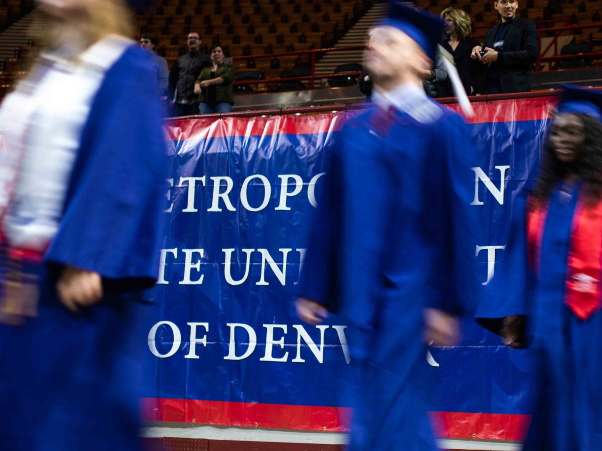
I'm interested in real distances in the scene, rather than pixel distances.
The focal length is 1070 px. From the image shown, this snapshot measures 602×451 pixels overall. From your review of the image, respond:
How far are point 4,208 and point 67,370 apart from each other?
394mm

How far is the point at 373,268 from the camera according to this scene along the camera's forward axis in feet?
9.52

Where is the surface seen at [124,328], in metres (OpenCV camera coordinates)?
(-0.37, 0.22, 2.28)

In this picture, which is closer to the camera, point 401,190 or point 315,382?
point 401,190

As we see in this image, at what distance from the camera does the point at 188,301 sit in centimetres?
768

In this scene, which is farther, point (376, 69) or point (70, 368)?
point (376, 69)

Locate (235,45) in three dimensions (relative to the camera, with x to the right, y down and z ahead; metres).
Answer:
(-1.05, -2.91, 17.49)

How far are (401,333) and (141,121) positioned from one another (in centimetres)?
96

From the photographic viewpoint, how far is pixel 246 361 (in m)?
7.47

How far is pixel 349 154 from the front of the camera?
9.91 feet

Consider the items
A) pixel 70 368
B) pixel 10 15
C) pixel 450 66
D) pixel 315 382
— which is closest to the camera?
pixel 70 368

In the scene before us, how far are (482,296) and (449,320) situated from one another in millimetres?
3977

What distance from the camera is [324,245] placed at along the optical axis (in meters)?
3.09

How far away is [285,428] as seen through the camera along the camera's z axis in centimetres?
733

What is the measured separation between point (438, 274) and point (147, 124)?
104 centimetres

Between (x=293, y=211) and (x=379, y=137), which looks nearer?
(x=379, y=137)

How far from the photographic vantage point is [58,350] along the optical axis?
7.16 ft

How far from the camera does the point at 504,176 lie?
703 centimetres

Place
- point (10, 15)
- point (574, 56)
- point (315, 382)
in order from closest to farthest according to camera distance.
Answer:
point (315, 382) → point (574, 56) → point (10, 15)

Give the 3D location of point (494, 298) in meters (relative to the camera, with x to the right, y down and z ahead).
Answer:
(0.69, 0.26, 3.77)

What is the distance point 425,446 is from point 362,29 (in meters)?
16.4

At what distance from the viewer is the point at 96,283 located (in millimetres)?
2176

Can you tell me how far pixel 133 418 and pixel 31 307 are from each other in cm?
31
